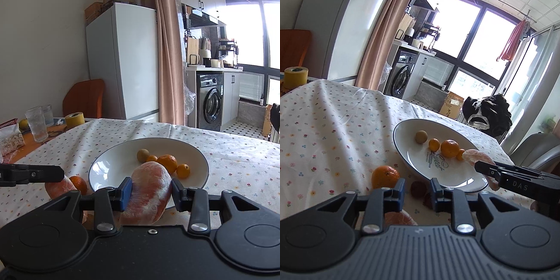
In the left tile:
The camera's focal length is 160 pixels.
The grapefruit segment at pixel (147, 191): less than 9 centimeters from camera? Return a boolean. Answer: false
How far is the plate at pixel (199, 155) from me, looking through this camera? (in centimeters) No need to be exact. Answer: 28
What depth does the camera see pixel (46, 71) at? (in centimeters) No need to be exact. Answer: 113
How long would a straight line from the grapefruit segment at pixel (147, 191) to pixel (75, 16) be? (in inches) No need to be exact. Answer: 65
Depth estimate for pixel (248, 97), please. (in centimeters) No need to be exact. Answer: 221
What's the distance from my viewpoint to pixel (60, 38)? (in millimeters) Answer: 1094
